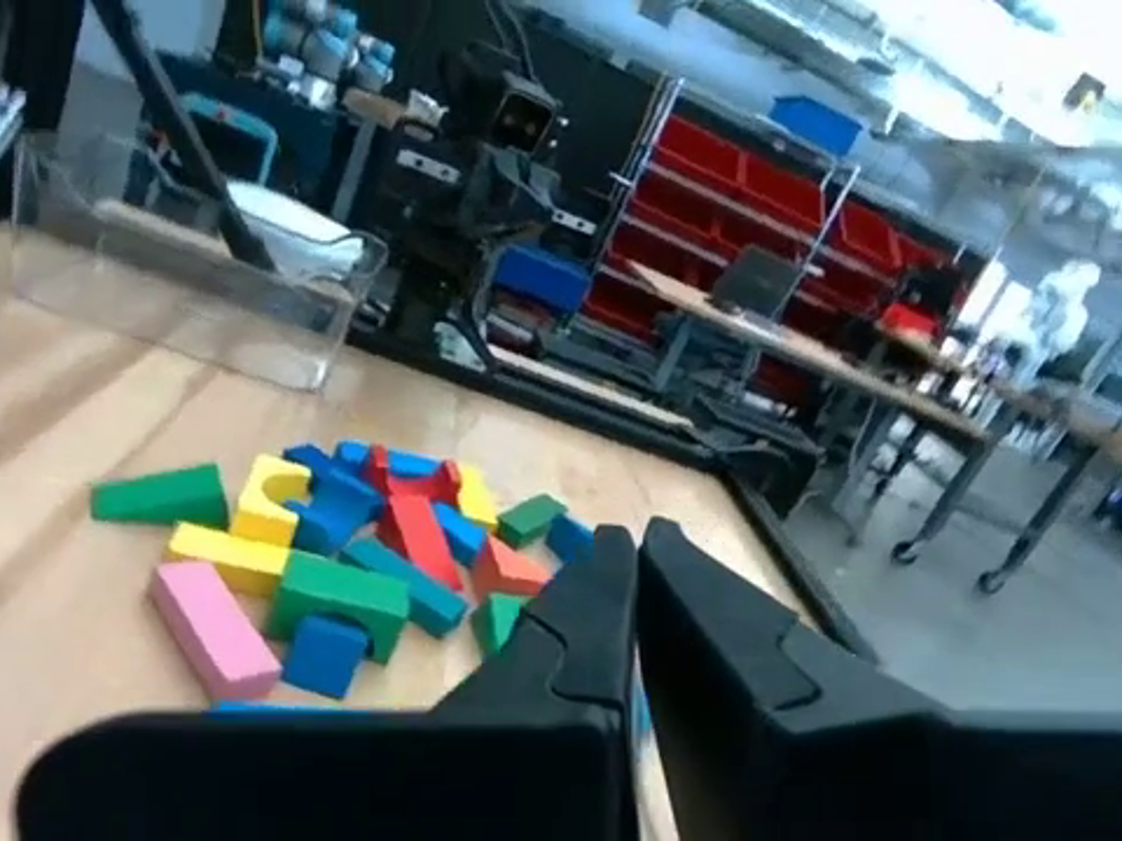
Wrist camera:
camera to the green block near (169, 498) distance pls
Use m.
0.379 m
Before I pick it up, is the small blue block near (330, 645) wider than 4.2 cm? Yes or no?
no
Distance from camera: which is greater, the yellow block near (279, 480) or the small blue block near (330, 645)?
the yellow block
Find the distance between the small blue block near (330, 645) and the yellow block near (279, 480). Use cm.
12.4 cm
